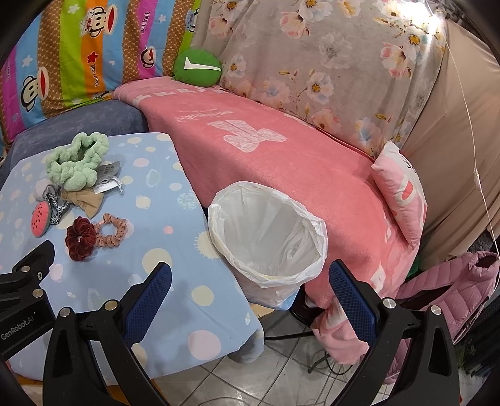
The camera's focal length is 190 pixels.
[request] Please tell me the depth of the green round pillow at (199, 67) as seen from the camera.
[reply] 1.038 m
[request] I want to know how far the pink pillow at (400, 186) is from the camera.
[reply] 0.549 m
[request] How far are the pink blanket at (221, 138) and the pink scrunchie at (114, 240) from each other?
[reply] 0.427 m
